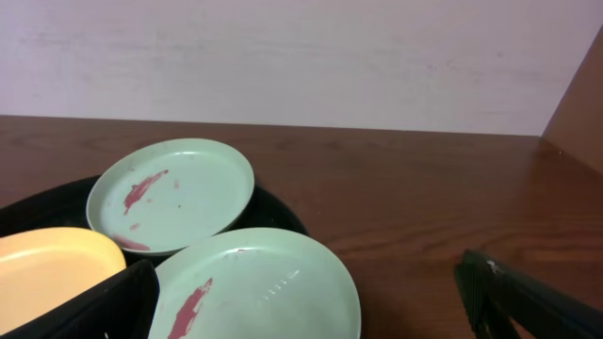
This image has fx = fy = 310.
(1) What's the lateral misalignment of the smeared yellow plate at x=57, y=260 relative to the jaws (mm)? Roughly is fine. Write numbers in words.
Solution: Left two hundred twenty-eight millimetres.
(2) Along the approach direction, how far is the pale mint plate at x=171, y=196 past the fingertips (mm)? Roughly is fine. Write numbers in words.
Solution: Two hundred forty-three millimetres.
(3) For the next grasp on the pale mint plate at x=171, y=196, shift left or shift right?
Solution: Left.
